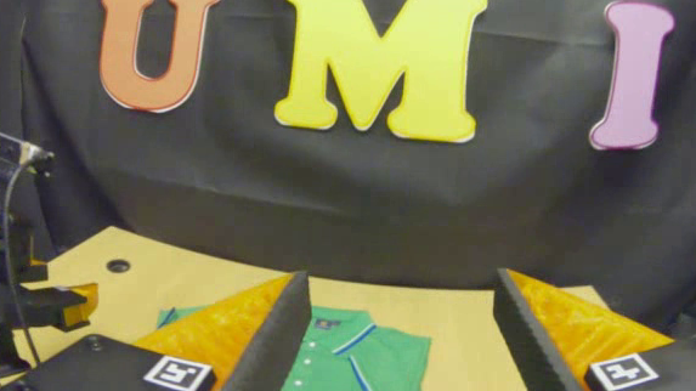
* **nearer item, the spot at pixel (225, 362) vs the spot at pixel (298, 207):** spot at pixel (225, 362)
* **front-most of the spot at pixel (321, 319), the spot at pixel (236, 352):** spot at pixel (236, 352)
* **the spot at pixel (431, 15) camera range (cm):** 57.9
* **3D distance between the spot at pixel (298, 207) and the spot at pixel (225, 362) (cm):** 64.4
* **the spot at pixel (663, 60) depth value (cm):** 49.7
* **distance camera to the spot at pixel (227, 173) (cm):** 73.3
